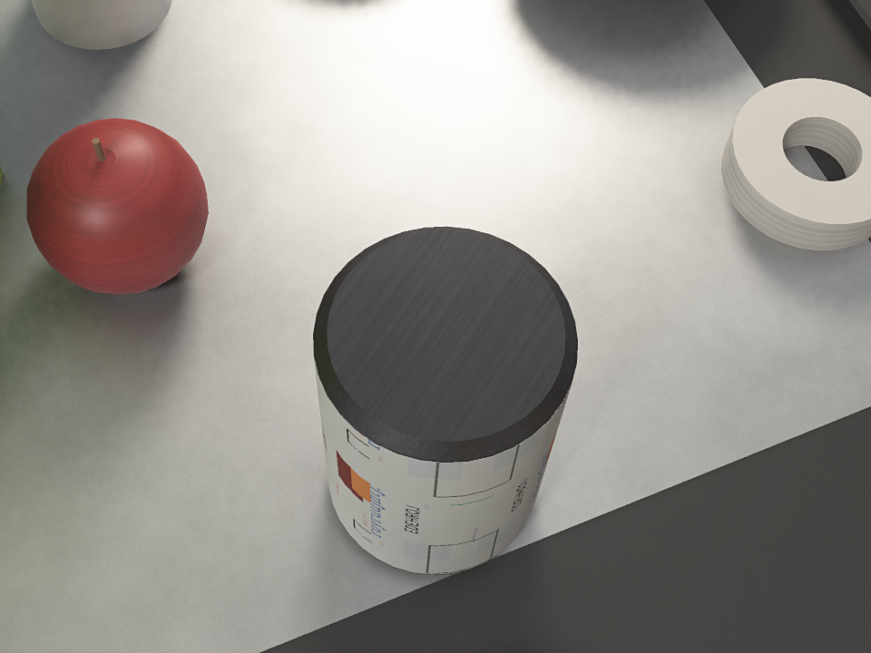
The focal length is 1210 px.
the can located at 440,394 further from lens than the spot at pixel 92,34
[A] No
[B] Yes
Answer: A
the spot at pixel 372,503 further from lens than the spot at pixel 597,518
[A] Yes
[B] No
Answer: B
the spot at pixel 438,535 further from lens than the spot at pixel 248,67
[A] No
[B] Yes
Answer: A
